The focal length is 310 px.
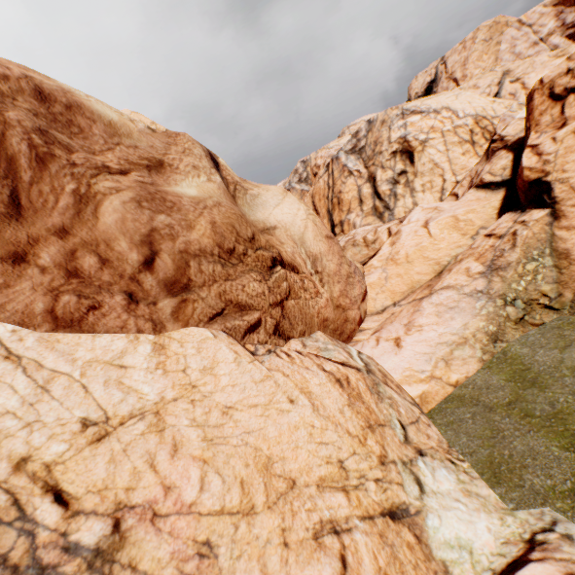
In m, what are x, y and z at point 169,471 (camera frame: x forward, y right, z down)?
(5.06, -1.89, 2.94)

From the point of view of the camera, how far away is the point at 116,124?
9.27 m

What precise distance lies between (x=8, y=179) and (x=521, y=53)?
86391 mm

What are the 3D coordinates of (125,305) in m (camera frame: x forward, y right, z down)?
(7.06, -3.69, 0.41)

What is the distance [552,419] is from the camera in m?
7.35

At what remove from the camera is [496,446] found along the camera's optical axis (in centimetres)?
737

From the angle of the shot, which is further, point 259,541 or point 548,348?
point 548,348

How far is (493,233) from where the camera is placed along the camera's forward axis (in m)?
12.8

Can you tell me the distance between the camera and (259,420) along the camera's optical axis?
6366 mm

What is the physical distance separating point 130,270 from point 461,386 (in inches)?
406

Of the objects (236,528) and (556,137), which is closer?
(236,528)

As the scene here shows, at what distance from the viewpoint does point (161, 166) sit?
983cm

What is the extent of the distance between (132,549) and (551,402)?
939 cm

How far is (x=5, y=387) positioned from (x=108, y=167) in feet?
18.6

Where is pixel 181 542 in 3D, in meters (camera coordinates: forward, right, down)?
(4.42, -1.48, 3.54)

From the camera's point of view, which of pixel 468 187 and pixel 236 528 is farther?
pixel 468 187

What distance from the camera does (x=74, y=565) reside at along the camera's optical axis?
3773mm

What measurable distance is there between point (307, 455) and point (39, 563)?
13.2 ft

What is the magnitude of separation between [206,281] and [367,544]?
21.1 feet

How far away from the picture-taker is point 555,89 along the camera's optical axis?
1260 centimetres

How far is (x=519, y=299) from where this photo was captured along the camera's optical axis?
11.1 metres

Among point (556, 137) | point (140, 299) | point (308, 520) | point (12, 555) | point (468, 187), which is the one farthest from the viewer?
point (468, 187)

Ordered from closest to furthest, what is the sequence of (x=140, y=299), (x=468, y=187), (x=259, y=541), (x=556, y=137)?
(x=259, y=541), (x=140, y=299), (x=556, y=137), (x=468, y=187)
